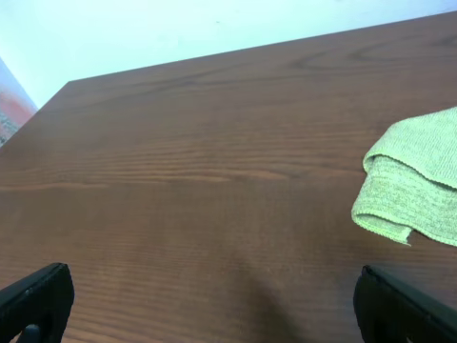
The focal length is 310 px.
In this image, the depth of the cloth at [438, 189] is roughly 255 mm.
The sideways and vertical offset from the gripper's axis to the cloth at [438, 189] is 190 mm right and 53 mm down.
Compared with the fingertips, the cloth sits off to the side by 190 mm right.
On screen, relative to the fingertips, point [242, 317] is lower.
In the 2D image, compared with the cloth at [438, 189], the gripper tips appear lower.
